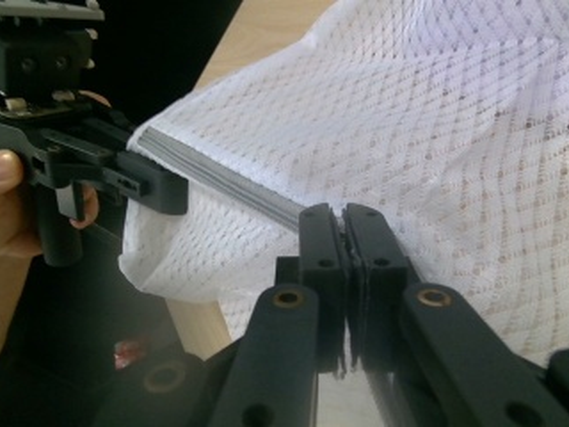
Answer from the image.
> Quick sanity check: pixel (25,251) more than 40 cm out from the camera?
No.
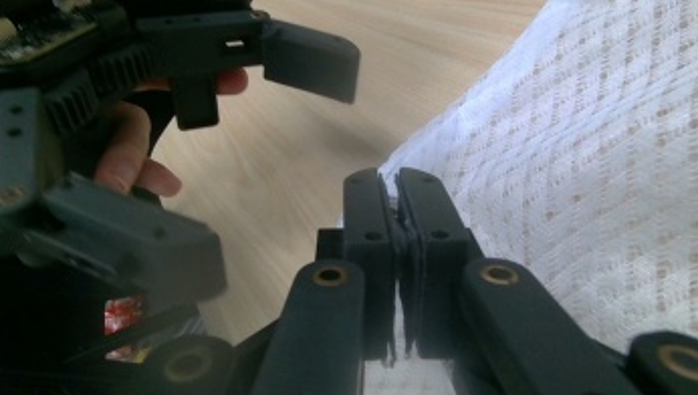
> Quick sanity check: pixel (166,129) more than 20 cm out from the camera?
Yes.
